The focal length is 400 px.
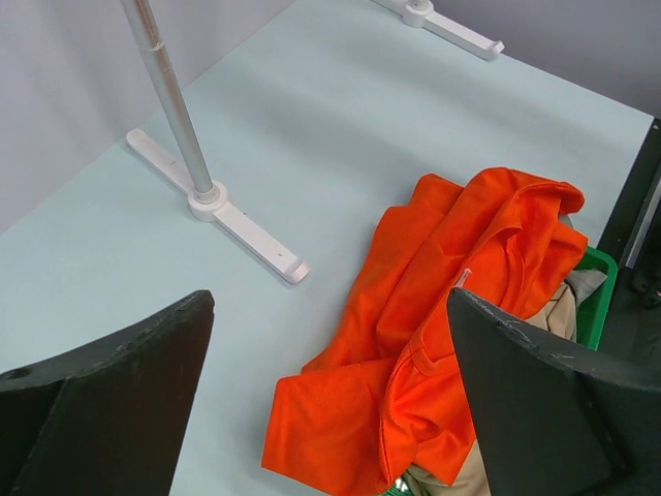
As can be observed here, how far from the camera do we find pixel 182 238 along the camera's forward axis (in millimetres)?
563

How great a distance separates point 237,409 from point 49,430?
430 mm

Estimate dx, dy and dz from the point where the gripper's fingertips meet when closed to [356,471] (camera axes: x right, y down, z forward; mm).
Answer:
(23, 183, 216)

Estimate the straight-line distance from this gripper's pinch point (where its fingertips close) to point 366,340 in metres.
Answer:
0.299

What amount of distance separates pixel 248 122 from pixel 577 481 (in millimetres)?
671

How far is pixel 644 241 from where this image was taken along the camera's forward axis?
22.41 inches

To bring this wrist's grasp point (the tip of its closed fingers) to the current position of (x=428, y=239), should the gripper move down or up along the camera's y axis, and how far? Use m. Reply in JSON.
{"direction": "up", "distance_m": 0.031}

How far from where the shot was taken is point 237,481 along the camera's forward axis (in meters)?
0.428

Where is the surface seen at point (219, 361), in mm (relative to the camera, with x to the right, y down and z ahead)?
(-138, 133, 486)

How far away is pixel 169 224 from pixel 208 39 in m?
0.348

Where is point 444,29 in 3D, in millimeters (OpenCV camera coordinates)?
(212, -424, 766)

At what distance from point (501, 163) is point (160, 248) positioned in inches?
20.71

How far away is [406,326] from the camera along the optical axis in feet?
1.389

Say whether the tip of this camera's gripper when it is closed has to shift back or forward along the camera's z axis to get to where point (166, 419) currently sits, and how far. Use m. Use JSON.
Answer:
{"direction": "back", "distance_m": 0.042}

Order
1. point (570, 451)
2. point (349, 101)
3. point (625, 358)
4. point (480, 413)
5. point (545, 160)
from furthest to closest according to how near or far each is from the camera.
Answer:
point (349, 101)
point (545, 160)
point (625, 358)
point (480, 413)
point (570, 451)

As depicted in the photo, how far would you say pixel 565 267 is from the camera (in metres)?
0.459

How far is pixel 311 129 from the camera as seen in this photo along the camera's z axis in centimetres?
66.0

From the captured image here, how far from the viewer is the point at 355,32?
780mm

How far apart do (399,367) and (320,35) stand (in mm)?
666

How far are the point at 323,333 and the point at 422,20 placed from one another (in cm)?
64.6

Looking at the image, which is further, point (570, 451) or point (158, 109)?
point (158, 109)

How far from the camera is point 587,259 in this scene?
1.626 feet

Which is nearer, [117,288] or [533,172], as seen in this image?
[117,288]

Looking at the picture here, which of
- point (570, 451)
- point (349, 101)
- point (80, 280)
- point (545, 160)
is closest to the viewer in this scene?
point (570, 451)

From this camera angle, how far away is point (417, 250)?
461 millimetres

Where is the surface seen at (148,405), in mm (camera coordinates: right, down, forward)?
(-45, 38, 98)

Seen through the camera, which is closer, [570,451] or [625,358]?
[570,451]
